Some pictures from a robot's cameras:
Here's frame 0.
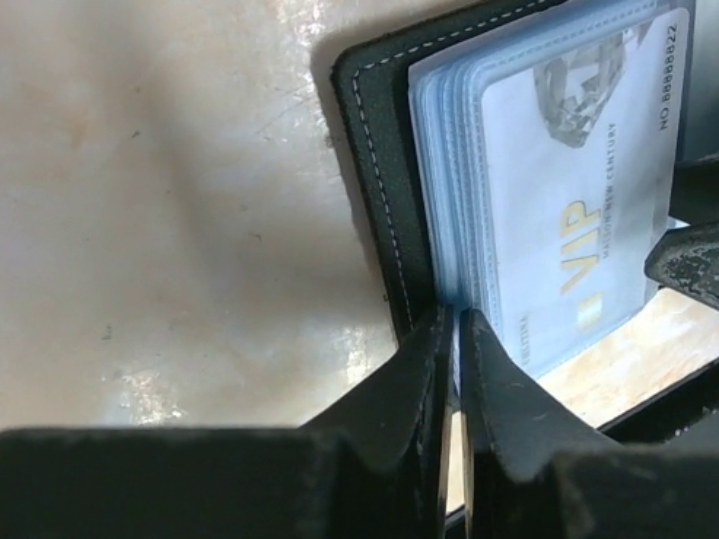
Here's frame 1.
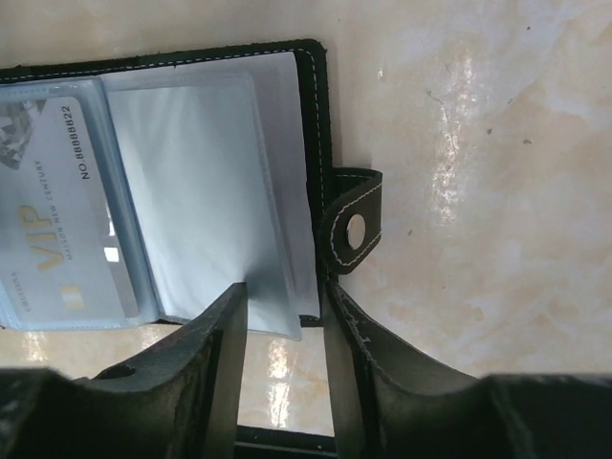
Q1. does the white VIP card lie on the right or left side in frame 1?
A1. left

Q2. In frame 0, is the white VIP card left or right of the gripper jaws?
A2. right

